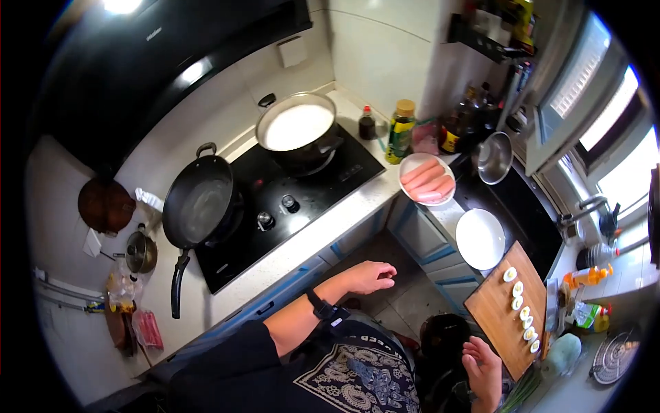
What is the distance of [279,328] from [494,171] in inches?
31.77

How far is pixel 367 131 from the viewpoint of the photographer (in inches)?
27.85

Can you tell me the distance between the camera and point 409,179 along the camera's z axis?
25.67 inches

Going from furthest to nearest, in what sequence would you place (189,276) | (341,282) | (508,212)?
(508,212), (189,276), (341,282)

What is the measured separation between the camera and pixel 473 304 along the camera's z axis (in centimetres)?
50.1

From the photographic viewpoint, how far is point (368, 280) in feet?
1.39

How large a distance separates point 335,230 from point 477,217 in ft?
1.52

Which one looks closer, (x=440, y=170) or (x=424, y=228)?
(x=440, y=170)

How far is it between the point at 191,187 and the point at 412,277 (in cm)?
123.5

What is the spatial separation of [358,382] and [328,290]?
200 mm

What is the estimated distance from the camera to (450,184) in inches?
25.13

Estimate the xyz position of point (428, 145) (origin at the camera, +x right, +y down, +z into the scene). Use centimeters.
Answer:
(30.2, -24.7, 66.2)

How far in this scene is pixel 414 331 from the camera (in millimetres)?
1136

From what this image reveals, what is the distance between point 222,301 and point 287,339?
39.6 centimetres

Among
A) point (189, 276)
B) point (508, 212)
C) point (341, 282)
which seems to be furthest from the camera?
point (508, 212)

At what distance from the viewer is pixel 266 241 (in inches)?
25.85

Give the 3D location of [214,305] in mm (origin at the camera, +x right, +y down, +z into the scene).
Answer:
(-439, 308, 582)

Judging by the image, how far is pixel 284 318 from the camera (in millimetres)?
351

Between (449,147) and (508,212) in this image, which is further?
(508,212)

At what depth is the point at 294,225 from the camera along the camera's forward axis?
2.180ft

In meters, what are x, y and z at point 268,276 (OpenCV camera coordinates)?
(-0.228, 0.187, 0.612)

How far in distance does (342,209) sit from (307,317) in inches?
14.46
